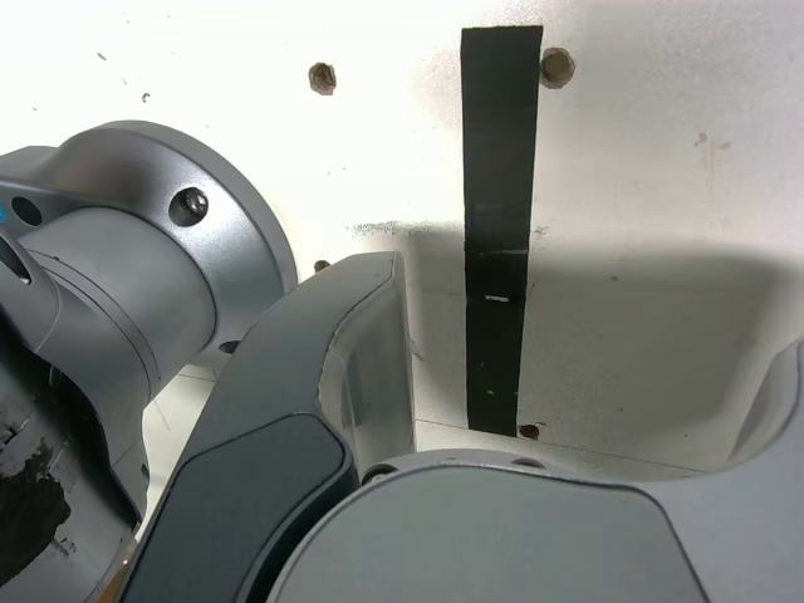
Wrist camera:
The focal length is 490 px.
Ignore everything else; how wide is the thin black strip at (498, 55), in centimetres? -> 1.9 cm
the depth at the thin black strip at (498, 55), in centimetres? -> 12.4 cm, roughly.
